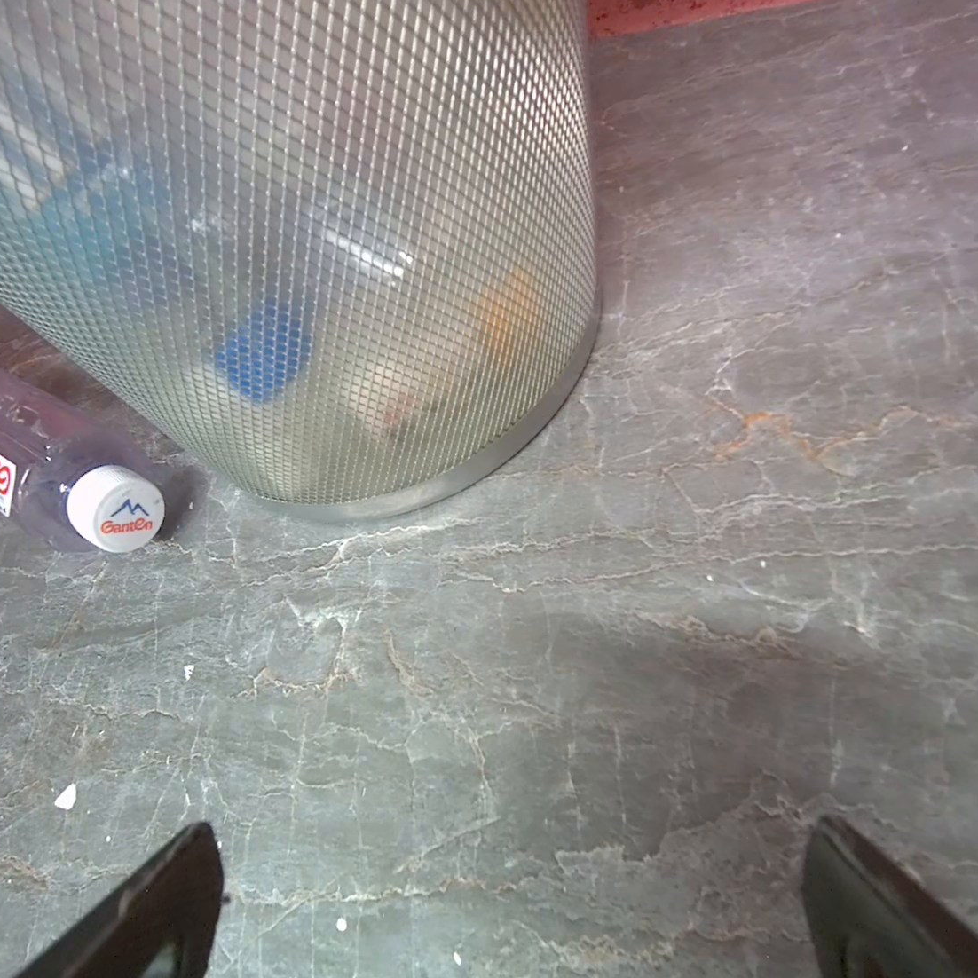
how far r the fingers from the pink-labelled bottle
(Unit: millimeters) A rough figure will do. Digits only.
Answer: 252
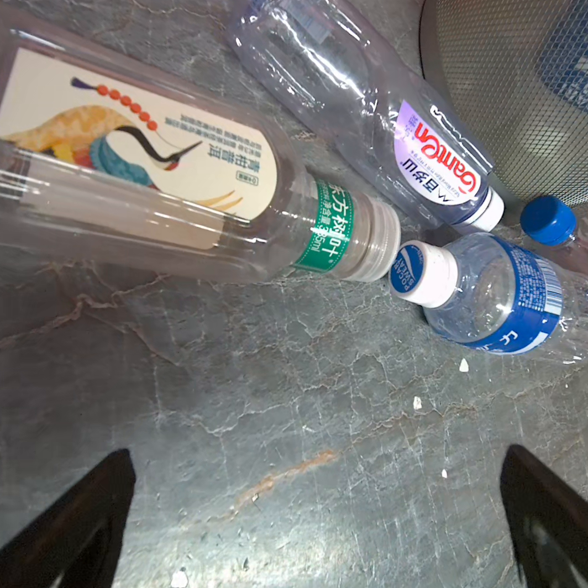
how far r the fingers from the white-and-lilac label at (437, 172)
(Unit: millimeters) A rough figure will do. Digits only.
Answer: 154
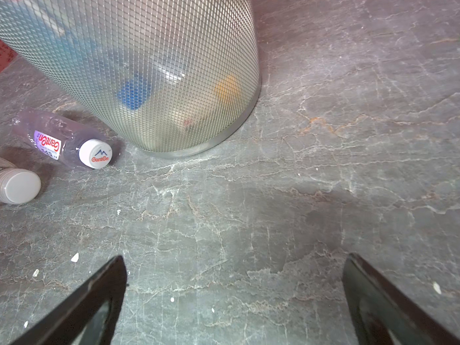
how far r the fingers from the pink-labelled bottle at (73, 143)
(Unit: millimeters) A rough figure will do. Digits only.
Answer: 263
